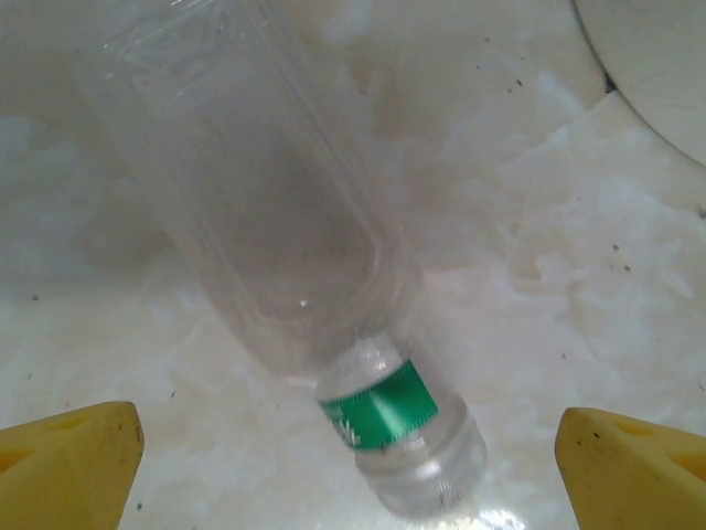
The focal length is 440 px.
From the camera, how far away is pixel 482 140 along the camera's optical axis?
0.173 m

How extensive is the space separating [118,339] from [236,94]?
0.100m

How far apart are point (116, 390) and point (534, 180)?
0.588 ft

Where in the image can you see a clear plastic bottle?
(276, 210)

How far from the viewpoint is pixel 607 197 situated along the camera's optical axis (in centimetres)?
17.9

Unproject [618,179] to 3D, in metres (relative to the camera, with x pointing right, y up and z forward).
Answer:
(0.114, 0.037, 0.180)

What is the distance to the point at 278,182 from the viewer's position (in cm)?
16.4

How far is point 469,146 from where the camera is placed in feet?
0.567

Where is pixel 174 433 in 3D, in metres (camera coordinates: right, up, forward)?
(-0.062, -0.060, 0.157)

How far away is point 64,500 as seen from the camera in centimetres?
7.1

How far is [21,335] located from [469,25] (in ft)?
0.676

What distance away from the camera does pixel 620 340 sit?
178mm

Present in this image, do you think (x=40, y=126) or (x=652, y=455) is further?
(x=40, y=126)

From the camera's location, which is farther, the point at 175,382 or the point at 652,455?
the point at 175,382

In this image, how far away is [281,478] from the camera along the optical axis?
0.161 metres

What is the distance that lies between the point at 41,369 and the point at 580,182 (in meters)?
0.219

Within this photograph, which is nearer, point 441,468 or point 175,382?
point 441,468

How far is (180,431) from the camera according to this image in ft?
0.517
